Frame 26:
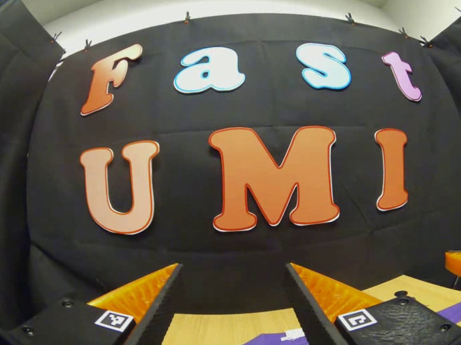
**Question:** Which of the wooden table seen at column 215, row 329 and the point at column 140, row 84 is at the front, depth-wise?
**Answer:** the wooden table seen at column 215, row 329

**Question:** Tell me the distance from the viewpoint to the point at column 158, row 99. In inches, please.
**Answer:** ~25.6 in

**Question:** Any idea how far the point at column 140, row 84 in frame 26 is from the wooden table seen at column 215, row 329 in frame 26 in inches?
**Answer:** ~39.2 in

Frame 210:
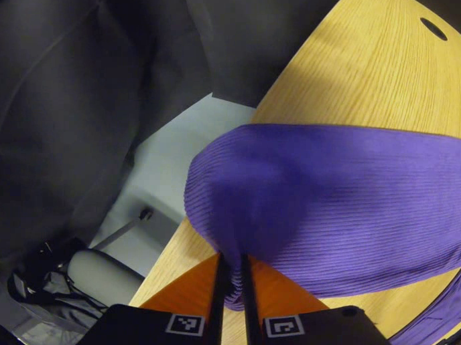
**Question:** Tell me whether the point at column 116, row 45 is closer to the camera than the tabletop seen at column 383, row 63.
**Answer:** no

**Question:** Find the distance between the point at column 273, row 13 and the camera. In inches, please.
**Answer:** ~16.4 in

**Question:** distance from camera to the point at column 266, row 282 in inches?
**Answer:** ~4.0 in

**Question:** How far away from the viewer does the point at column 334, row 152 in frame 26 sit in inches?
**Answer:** ~23.4 in

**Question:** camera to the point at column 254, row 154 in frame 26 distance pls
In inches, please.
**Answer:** ~23.5 in

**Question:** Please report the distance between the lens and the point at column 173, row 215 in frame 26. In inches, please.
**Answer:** ~23.4 in

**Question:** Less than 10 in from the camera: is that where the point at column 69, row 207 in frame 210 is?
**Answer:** no

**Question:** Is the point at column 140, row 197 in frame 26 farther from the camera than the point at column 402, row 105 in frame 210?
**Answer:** yes

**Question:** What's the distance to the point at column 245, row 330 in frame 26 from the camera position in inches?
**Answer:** ~20.0 in

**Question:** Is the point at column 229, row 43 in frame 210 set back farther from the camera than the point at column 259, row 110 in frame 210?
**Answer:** yes

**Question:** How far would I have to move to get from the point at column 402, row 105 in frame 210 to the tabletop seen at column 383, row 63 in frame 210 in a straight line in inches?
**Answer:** ~2.0 in

